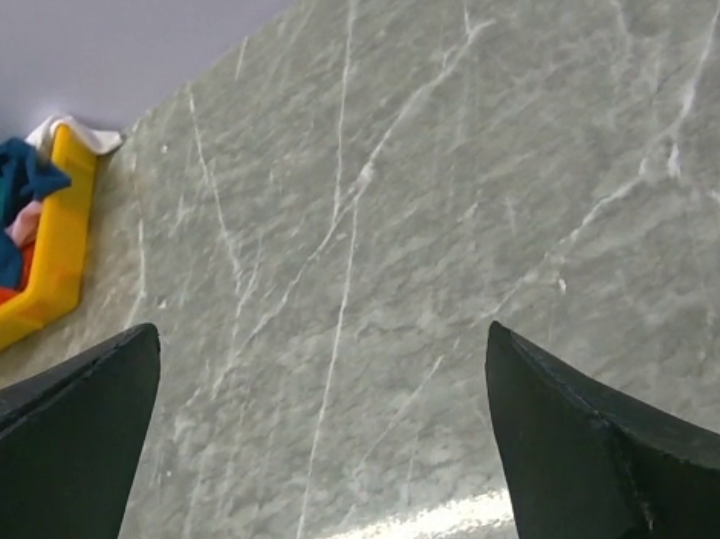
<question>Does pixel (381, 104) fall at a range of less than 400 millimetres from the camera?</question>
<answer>no</answer>
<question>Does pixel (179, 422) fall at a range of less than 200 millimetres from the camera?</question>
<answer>no</answer>
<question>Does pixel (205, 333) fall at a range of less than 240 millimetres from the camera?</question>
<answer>no</answer>
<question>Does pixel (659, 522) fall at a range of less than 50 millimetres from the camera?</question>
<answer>no</answer>
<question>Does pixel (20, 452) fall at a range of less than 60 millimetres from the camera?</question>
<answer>no</answer>
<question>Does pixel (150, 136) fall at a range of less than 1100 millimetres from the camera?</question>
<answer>yes</answer>
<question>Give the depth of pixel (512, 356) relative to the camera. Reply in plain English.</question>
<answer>It's about 127 millimetres away.</answer>
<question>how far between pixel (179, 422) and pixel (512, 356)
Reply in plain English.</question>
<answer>About 413 millimetres apart.</answer>
